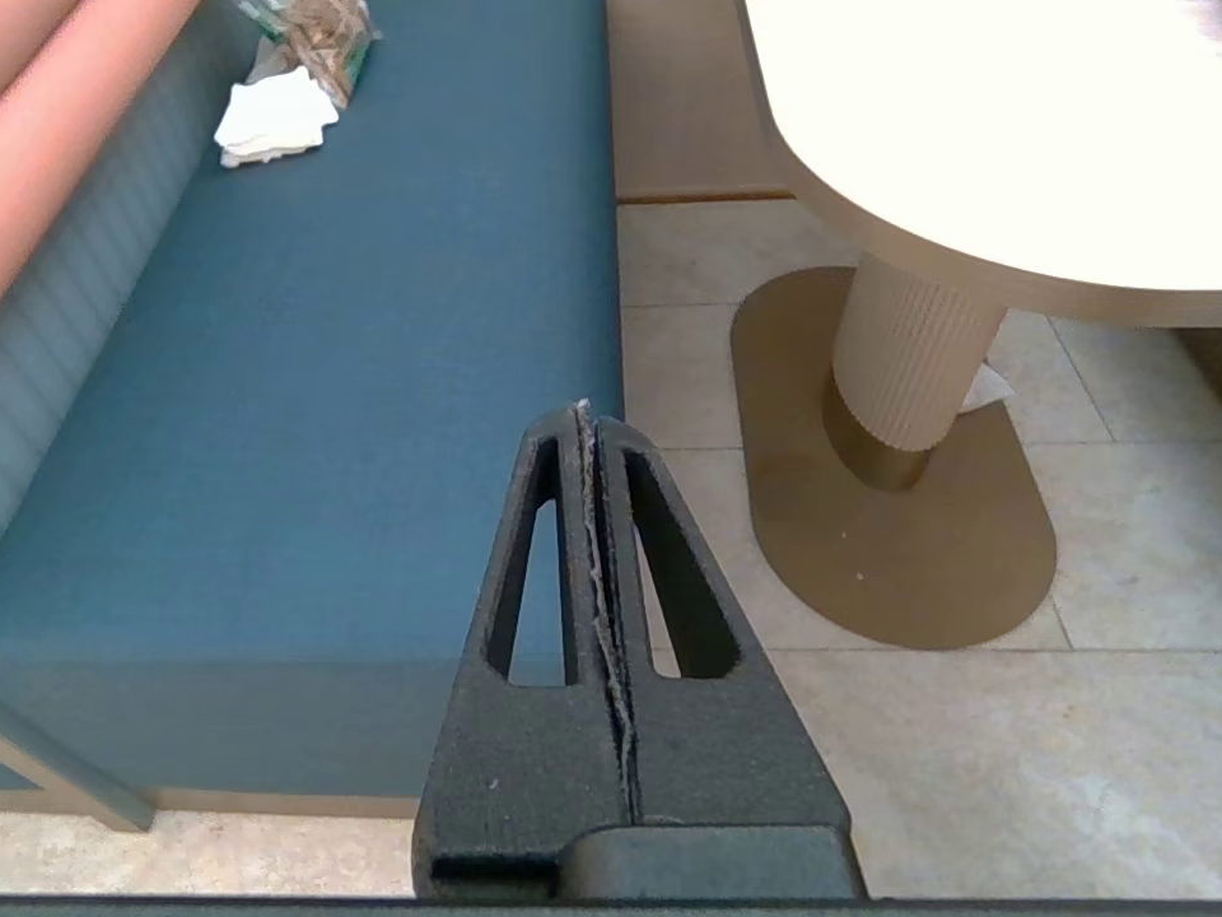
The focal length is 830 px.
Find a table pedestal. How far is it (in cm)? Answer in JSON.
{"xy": [901, 526], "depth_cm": 106.3}
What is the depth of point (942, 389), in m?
0.97
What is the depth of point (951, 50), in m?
0.43
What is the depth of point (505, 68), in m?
1.03
